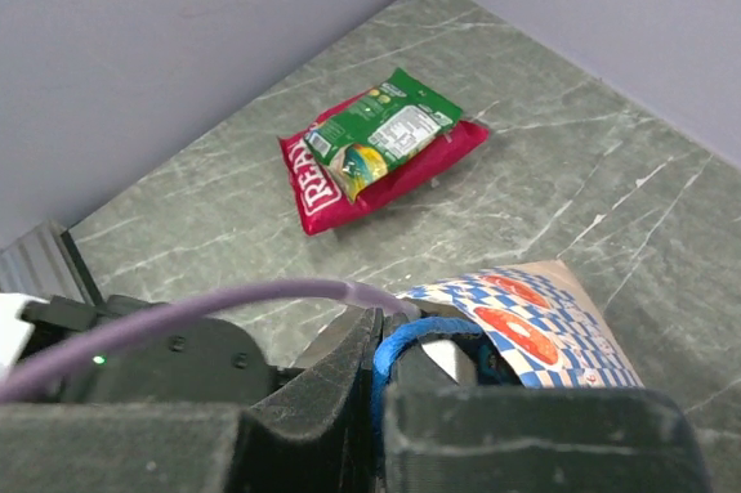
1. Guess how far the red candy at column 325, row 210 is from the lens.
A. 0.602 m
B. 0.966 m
A
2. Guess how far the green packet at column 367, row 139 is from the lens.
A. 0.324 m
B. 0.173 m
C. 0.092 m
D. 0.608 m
D
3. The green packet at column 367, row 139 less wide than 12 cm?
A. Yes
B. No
B
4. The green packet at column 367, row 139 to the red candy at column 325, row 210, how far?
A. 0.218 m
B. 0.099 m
B
